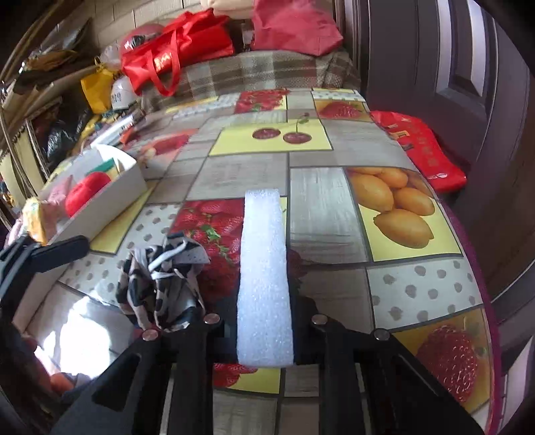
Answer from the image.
How wide is the white foam block seen at (264, 315) where the fingers would close on it? (Unit: inches) Tell me briefly.
The white foam block seen at (264, 315) measures 0.8 inches across.
What is the depth value of the red plush seen at (97, 183)? (Unit: inches) Tell me briefly.
The distance between the lens and the red plush seen at (97, 183) is 6.7 inches.
